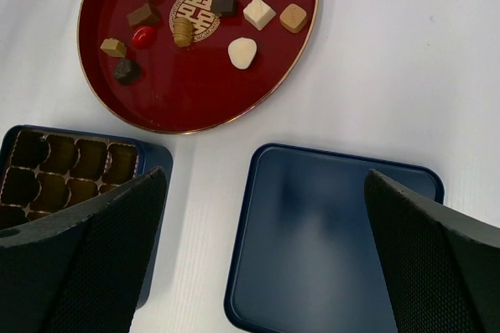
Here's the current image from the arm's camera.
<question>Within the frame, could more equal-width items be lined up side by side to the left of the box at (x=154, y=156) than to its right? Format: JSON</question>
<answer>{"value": "no"}</answer>
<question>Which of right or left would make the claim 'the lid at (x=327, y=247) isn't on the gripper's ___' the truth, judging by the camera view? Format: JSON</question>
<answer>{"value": "left"}</answer>
